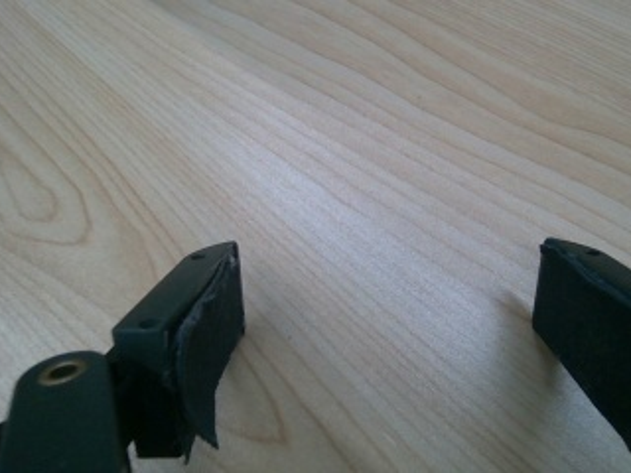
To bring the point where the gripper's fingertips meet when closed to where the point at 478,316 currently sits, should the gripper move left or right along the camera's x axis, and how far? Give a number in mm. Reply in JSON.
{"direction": "right", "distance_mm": 21}

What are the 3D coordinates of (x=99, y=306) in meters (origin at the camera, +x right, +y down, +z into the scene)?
(-0.053, 0.017, 0.111)

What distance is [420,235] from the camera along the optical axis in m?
0.114

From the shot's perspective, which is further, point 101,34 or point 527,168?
point 101,34

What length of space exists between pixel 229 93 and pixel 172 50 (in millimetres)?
33

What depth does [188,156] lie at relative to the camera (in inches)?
5.26

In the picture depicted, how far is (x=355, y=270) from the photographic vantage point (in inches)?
4.34

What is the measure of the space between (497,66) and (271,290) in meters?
0.111

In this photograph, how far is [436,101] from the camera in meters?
0.138

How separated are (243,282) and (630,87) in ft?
0.464

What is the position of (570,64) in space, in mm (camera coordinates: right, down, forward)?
(90, -61, 143)

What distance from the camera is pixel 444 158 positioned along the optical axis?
12.6cm

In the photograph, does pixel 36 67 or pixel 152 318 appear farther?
pixel 36 67

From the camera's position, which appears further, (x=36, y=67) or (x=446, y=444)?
(x=36, y=67)

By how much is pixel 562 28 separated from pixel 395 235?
4.43 inches

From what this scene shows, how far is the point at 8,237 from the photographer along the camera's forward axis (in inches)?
4.87

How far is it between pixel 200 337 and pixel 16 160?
0.106 metres

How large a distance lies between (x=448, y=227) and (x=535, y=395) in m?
0.046

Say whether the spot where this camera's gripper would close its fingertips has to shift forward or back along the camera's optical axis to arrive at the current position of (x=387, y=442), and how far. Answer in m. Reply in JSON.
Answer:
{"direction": "back", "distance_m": 0.021}

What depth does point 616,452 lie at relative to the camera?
85mm

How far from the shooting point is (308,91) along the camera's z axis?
0.473ft

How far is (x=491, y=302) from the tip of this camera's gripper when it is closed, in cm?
2.8

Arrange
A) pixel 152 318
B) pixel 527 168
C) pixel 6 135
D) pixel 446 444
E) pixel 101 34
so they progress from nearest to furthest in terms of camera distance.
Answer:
pixel 152 318 < pixel 446 444 < pixel 527 168 < pixel 6 135 < pixel 101 34

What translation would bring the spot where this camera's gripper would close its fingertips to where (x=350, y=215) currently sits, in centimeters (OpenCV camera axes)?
(-0.9, -1.2, 0.8)

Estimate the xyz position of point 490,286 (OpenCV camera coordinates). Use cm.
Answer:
(4.4, 1.3, 10.5)

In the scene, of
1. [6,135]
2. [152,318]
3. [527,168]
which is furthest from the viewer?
[6,135]

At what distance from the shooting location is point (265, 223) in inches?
4.71
